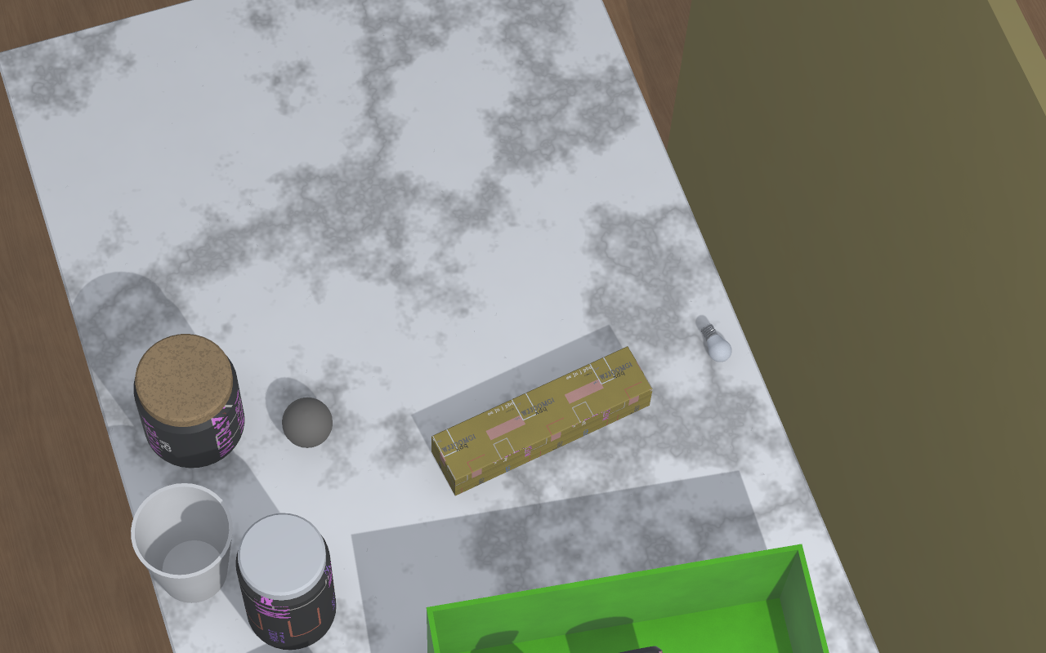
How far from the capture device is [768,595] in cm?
199.2

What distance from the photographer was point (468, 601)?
1872 millimetres

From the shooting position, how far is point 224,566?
1945mm

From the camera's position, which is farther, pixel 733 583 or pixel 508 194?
pixel 508 194

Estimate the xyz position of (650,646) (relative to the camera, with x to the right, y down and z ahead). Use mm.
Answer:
(104, 263, 1983)

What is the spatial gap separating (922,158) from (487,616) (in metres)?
0.537

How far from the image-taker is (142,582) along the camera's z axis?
265.9 cm

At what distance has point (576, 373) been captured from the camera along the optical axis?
2049 mm

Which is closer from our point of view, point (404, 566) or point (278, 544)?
point (278, 544)

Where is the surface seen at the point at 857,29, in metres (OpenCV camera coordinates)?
(0.291, -0.258, 2.097)

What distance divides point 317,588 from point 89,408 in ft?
3.075

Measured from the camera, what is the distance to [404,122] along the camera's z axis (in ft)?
7.191

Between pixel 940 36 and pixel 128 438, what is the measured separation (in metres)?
0.755

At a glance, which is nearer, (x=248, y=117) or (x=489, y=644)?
(x=489, y=644)

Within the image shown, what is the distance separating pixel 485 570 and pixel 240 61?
0.542 m

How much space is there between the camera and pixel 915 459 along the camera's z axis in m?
2.294

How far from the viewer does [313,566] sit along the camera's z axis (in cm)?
186.5
